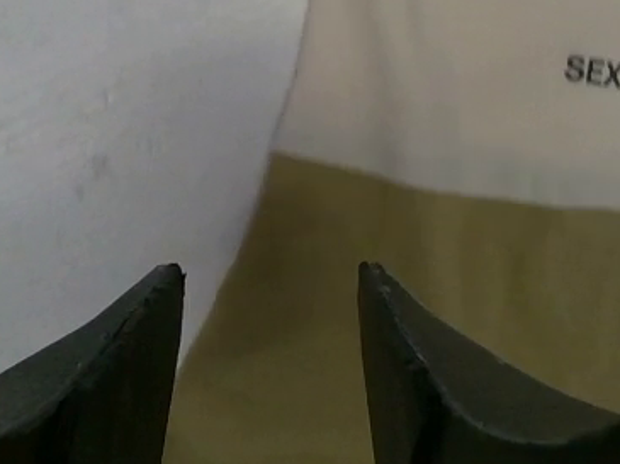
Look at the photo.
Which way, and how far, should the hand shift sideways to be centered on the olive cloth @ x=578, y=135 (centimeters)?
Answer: right: 8.4
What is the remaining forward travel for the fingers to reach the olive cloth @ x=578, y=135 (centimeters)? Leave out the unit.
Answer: 4.7
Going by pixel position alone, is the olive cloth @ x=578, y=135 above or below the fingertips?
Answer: above
